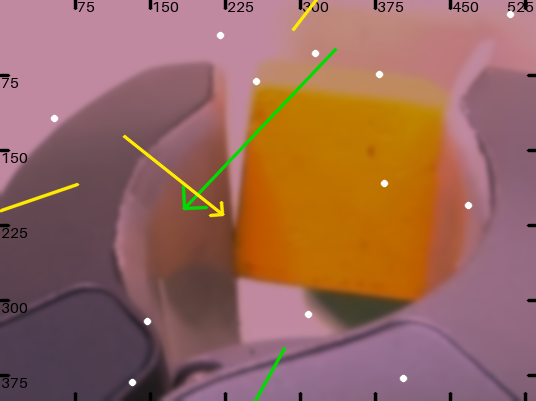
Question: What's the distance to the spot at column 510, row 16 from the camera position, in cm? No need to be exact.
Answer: 17

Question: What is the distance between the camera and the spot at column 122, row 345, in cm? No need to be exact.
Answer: 7

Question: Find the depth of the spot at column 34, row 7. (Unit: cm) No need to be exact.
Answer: 19

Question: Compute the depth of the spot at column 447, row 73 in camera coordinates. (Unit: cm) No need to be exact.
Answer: 18

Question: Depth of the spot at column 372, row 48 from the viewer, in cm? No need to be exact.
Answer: 18

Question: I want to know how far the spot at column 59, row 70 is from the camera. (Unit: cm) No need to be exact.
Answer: 20

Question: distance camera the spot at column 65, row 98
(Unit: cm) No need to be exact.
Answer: 21

